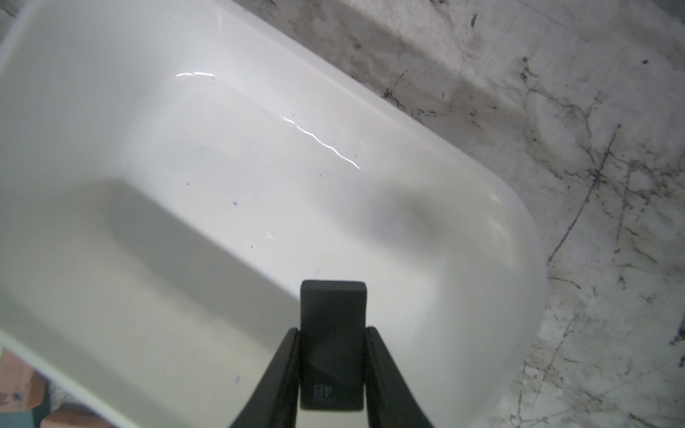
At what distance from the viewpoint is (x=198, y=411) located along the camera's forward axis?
16.6cm

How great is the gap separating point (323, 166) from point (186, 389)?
172 mm

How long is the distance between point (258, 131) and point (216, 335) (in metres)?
0.132

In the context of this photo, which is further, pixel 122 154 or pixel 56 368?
pixel 122 154

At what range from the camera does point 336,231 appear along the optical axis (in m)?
0.157

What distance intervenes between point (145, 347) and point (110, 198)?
99 millimetres

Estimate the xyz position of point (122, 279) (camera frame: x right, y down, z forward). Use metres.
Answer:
(-0.145, 0.046, 0.165)

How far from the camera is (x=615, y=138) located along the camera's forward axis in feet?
0.513

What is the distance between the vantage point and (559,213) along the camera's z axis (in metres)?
0.158

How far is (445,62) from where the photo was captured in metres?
0.162

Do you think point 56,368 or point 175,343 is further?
point 175,343

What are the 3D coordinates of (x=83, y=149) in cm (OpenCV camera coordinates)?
(-17.1, -3.7, 16.4)

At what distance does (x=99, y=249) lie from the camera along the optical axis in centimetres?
16.5

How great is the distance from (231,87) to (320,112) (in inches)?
2.38

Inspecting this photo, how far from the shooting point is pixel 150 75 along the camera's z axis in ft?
0.532

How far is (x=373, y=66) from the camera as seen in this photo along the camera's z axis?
16.2 centimetres

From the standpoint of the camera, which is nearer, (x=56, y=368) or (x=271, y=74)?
(x=56, y=368)
